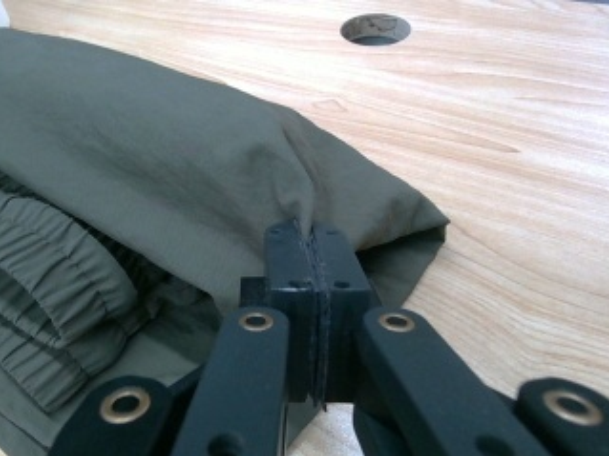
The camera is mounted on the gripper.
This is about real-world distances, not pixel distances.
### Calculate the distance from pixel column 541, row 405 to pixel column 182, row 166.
4.7 in.

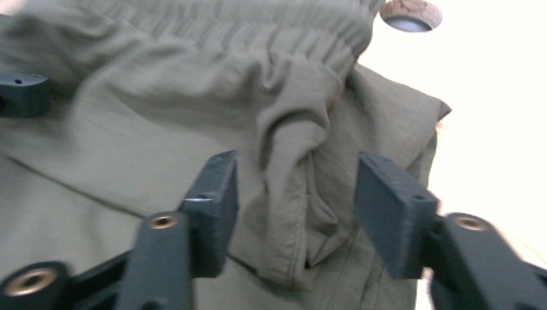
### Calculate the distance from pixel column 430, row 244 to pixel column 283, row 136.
2.3 in.

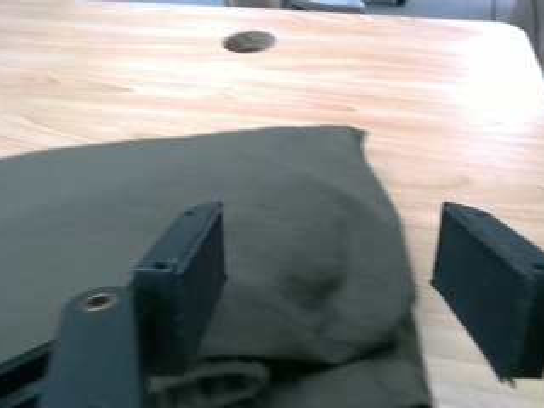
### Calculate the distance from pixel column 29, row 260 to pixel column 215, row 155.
3.0 in.

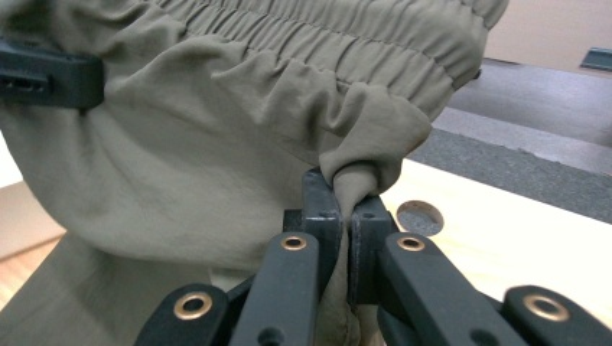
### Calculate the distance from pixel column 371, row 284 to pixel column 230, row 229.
2.2 in.

